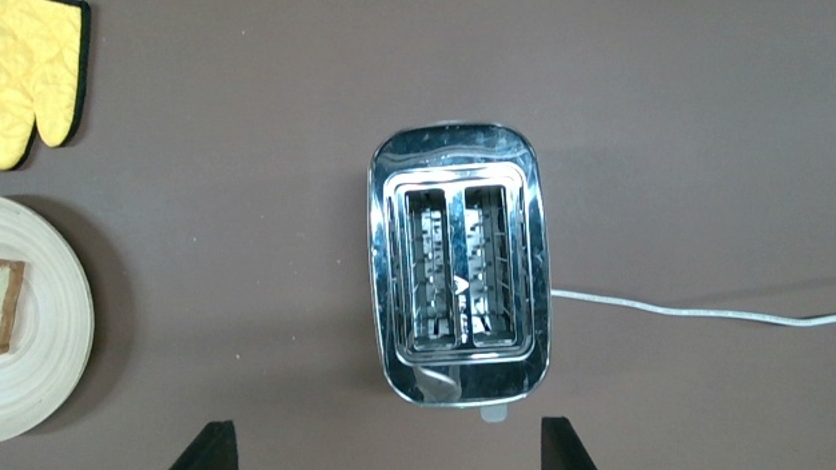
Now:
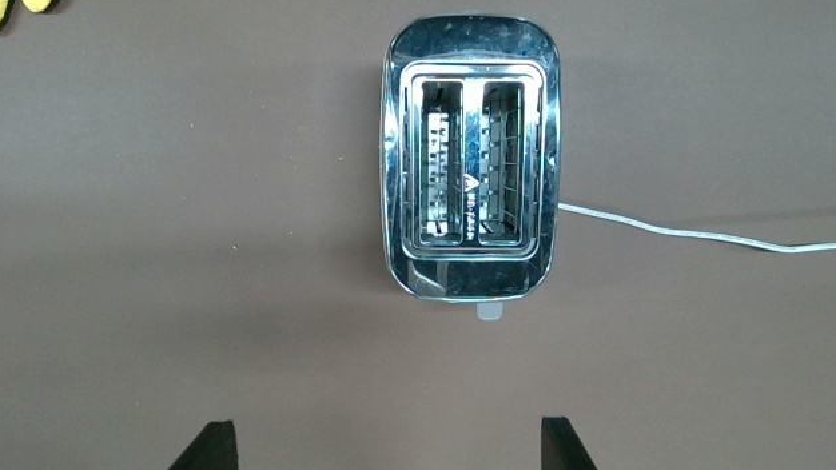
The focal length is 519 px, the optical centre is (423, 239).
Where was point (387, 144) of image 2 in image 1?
[375, 252]
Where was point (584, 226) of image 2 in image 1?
[587, 312]
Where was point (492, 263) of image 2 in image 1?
[488, 365]
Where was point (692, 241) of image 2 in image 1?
[701, 319]
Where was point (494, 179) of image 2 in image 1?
[489, 275]
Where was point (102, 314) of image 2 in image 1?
[106, 433]
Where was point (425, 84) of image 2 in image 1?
[408, 192]
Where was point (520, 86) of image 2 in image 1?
[501, 187]
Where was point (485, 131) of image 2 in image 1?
[475, 228]
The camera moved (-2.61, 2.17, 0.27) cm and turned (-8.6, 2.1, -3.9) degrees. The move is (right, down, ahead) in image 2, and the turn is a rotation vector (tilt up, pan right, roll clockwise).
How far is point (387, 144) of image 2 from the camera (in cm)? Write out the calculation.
Match in image 1: (375, 252)
Lens distortion: small
With the camera's turn undone = (375, 252) rotated by (8.6, -2.1, 3.9) degrees = (357, 170)
Shift in x = 357 − 387 = -30 px
Pixels from centre = 357 − 423 = -66 px
Depth = (focal length × move right − pixels from centre × move ahead) / shift = (519 × (-2.61) − (-66) × 0.27) / (-30) = (-1354.59 − (-17.82)) / (-30) = -1336.77 / (-30) = 44.6 cm
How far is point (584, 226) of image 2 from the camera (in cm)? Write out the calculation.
Match in image 1: (587, 312)
Lens distortion: small
With the camera's turn undone = (587, 312) rotated by (8.6, -2.1, 3.9) degrees = (562, 243)
Shift in x = 562 − 584 = -22 px
Pixels from centre = 562 − 423 = 139 px
Depth = (focal length × move right − pixels from centre × move ahead) / shift = (519 × (-2.61) − 139 × 0.27) / (-22) = (-1354.59 − 37.53) / (-22) = -1392.12 / (-22) = 63.3 cm
